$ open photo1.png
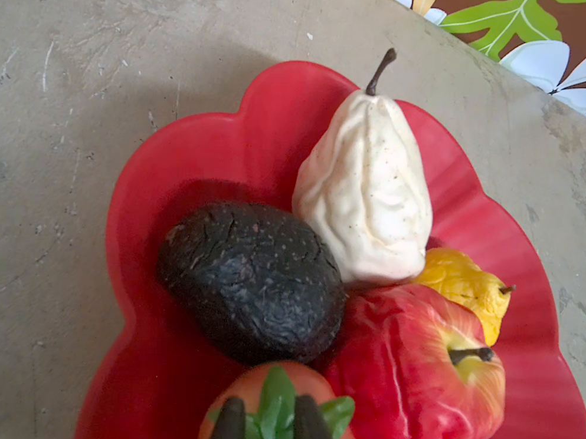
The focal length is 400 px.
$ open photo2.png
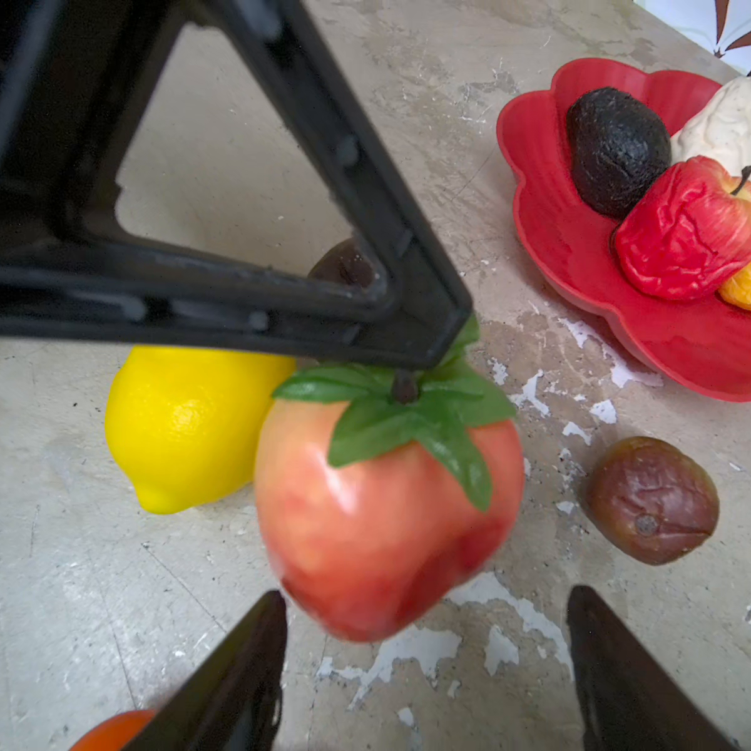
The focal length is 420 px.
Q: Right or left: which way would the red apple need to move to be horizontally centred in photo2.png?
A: left
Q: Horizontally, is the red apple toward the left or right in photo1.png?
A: right
